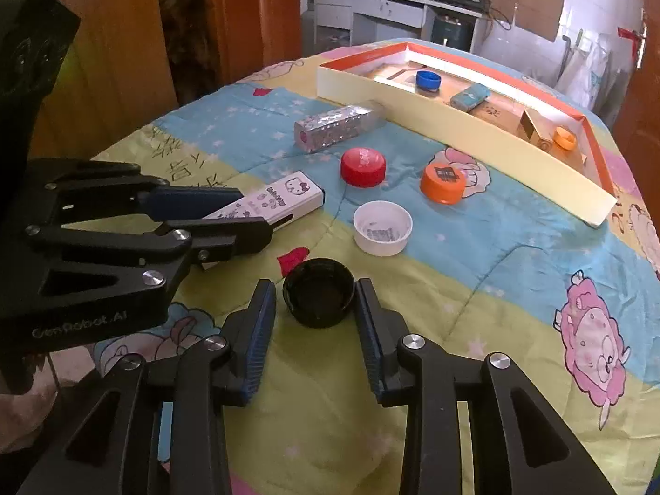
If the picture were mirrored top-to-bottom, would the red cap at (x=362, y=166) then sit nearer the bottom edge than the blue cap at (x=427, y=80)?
no
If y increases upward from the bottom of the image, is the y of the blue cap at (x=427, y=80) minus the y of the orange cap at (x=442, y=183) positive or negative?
positive
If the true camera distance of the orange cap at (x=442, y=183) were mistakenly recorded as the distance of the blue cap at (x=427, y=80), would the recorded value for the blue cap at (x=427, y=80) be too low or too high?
too low
